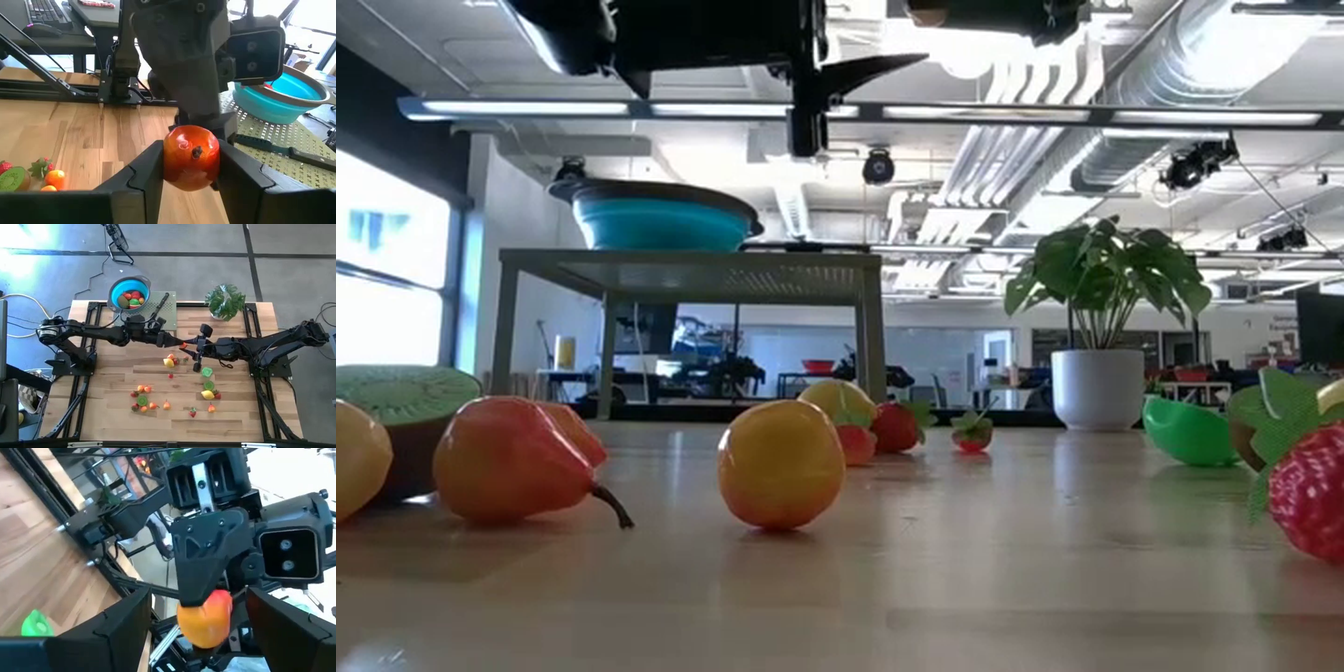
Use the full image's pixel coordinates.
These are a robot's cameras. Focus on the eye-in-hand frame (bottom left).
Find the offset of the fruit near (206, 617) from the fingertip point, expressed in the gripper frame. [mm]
4 mm right, then 5 mm down, then 11 mm back

